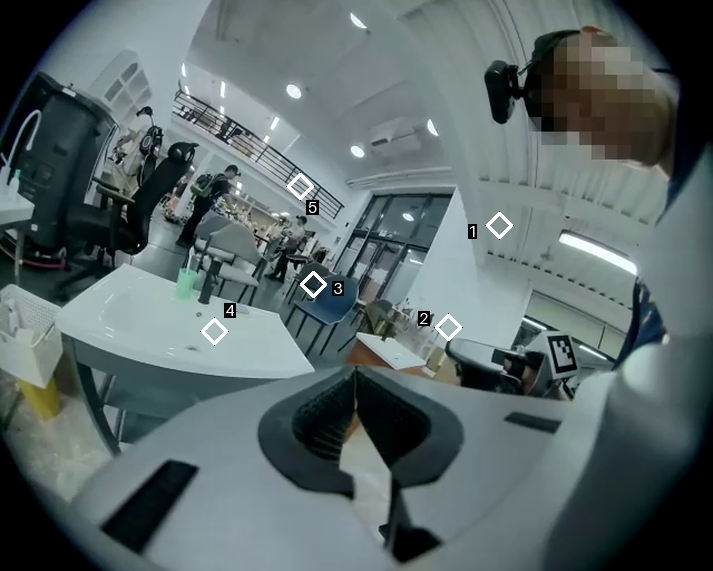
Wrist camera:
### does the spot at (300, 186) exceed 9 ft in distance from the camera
yes

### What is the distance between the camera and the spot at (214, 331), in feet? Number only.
1.4

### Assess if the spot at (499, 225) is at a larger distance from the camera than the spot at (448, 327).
no

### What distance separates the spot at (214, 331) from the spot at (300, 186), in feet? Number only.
21.2

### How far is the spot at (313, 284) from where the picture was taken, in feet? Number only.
8.3

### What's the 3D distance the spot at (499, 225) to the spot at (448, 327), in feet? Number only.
6.7

